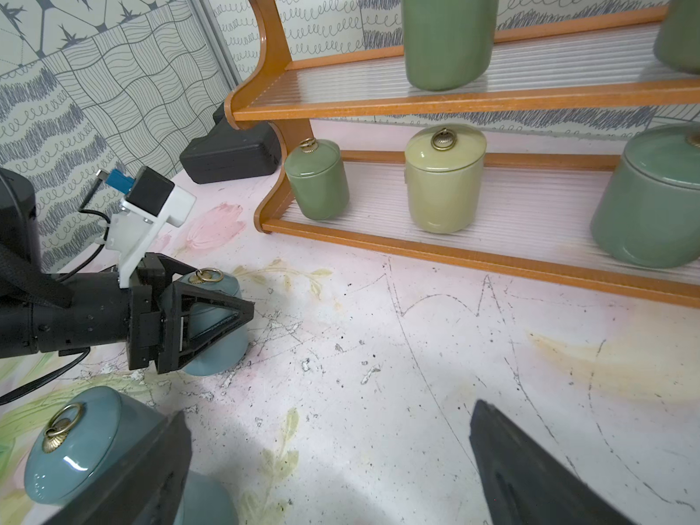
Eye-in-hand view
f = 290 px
Measure the straight-line distance from the blue-grey canister at <217, 350> to the spot at <645, 466>.
=> 34 cm.
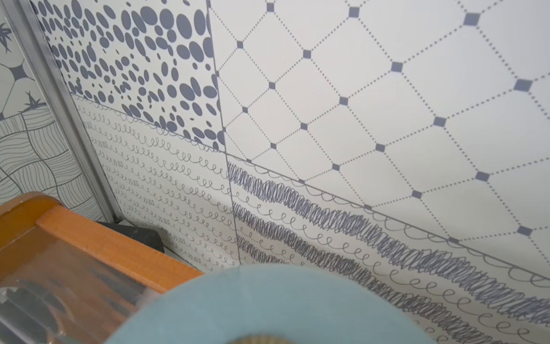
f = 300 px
Measure the straight-line distance from the spot at <107, 322> to the spot at <497, 74>.
=> 25 cm.
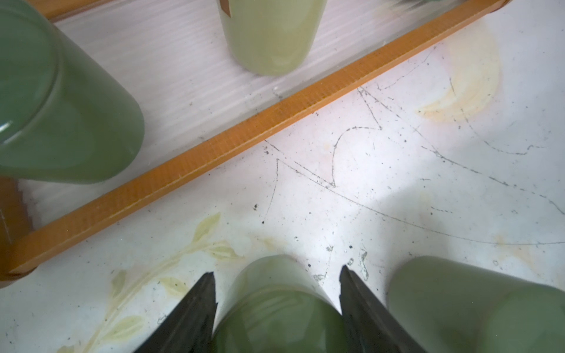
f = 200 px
Measure the straight-line distance from the spot at <231, 268> to the green canister at <274, 312>.
=> 9 cm.
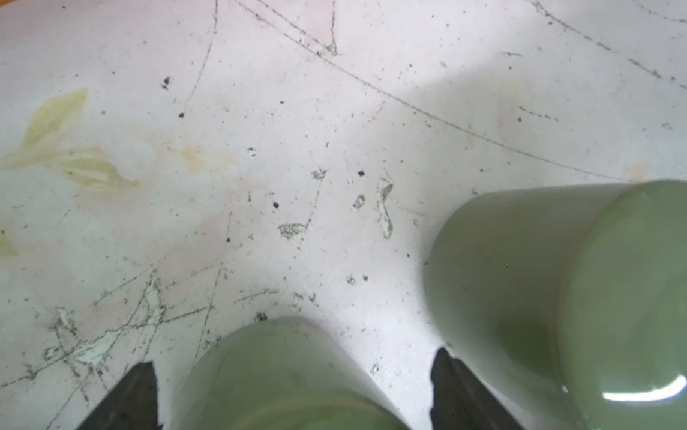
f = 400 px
Measure the straight-line distance from the spot at <651, 230> to the green canister at <289, 429>.
=> 10 cm.
